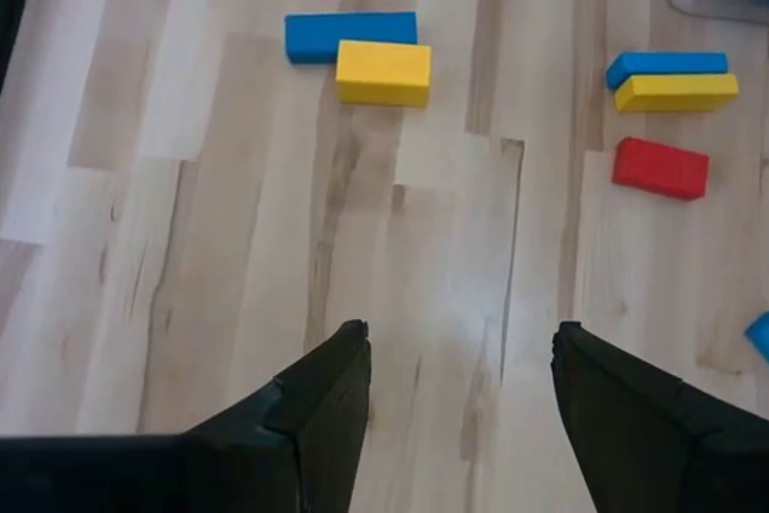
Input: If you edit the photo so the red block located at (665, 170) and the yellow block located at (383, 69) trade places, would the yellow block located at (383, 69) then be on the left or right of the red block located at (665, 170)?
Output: right
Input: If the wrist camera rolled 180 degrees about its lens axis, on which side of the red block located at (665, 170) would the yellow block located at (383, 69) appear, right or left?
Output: right
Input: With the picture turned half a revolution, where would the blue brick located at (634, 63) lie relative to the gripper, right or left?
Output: left
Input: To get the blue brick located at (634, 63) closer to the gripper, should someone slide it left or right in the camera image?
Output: left
